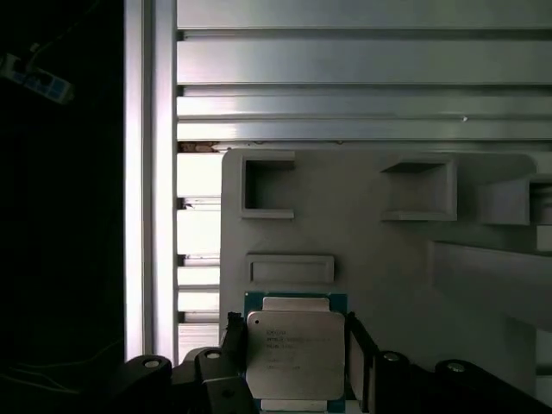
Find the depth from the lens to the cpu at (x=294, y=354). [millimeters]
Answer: That's 143 mm.
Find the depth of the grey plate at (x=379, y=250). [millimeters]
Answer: That's 233 mm.
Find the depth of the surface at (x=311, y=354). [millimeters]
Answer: That's 143 mm.
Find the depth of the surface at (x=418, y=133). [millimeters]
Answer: That's 241 mm.
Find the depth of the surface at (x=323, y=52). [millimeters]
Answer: That's 241 mm.
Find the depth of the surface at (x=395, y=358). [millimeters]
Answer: That's 107 mm.
